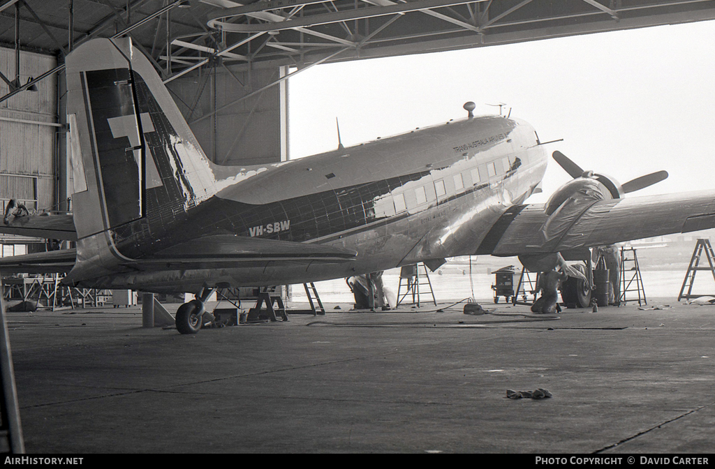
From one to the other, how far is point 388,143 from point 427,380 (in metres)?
9.17

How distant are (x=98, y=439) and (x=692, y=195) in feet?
51.7

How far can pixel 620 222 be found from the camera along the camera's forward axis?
55.6 feet

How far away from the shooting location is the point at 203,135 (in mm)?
34969

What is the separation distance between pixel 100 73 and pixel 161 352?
4687 mm

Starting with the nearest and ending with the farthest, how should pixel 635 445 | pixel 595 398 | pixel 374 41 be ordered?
1. pixel 635 445
2. pixel 595 398
3. pixel 374 41

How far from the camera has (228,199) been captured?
12.7m

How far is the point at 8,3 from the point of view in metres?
20.6

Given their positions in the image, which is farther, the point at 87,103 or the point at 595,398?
the point at 87,103

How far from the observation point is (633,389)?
6.31 metres

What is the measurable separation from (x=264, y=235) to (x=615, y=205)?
32.1 feet

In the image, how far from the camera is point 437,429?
4.84 meters

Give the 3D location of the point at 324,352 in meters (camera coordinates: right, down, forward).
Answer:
(-0.49, 1.74, 10.36)

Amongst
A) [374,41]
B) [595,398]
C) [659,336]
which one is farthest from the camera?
[374,41]

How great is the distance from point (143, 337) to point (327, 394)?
842 centimetres

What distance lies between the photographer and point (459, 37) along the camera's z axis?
29906 millimetres

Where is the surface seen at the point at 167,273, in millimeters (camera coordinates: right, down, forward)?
(-3295, 671, 12172)

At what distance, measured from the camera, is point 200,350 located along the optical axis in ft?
36.3

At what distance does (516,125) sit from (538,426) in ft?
52.6

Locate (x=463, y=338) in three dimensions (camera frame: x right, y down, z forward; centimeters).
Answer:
(180, 176, 1194)

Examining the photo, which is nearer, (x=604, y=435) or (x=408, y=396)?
(x=604, y=435)

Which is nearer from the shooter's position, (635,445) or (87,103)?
(635,445)

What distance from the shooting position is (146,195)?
11.9 meters
